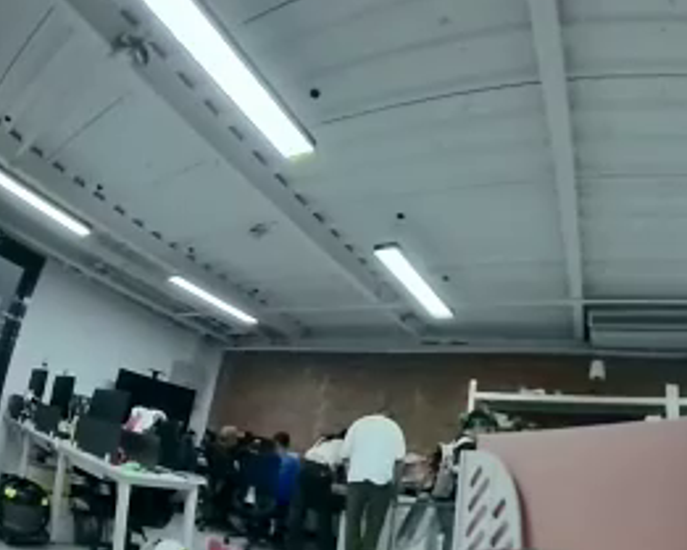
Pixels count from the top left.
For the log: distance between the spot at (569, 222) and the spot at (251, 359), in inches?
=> 180.4 in
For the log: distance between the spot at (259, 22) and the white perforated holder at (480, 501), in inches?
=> 90.4 in
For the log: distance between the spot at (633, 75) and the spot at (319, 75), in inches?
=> 62.3 in
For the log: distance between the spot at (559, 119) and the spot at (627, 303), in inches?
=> 88.1 in
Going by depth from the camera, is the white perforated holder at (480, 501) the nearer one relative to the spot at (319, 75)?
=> yes
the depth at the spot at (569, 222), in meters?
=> 2.282 m
